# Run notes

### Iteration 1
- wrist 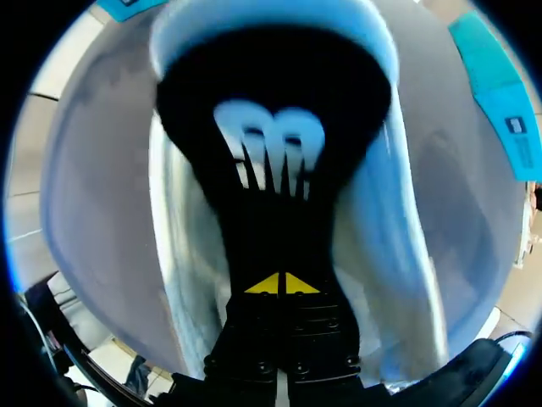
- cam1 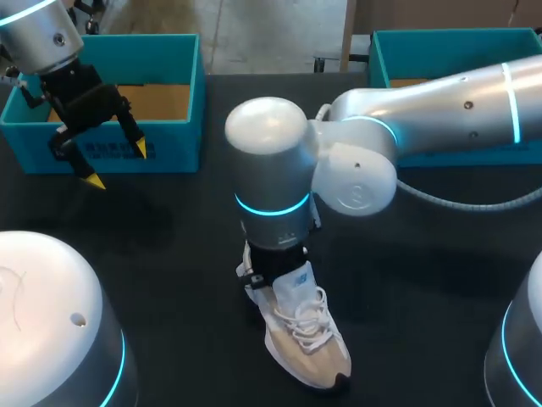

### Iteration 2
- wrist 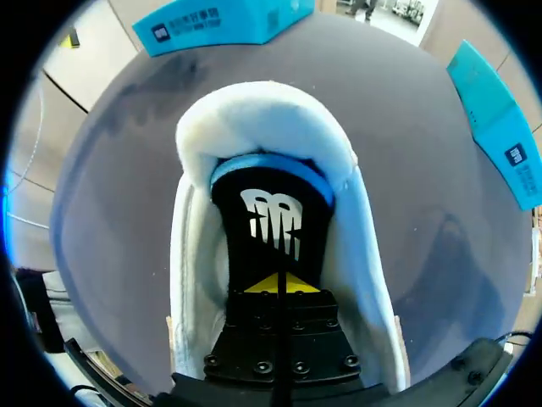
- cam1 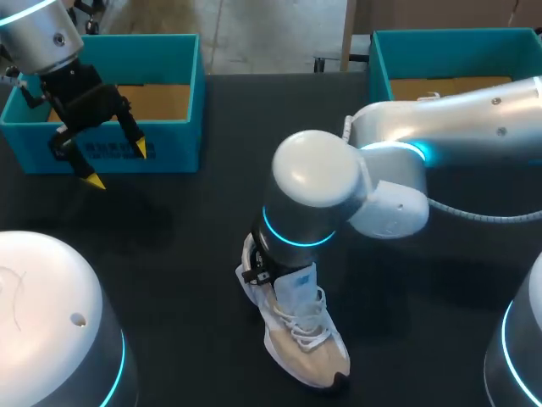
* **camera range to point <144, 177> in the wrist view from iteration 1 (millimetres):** 126
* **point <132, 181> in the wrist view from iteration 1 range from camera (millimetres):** 125
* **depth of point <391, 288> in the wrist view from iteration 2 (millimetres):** 130
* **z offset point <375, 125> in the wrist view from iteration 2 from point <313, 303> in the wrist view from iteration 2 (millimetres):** 91
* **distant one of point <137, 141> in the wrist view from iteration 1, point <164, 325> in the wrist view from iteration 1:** point <164, 325> in the wrist view from iteration 1
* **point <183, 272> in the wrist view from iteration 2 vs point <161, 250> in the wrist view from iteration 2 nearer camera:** point <183, 272> in the wrist view from iteration 2
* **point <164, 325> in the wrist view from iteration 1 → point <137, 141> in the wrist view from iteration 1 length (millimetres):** 207
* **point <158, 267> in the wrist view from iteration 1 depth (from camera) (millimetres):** 136
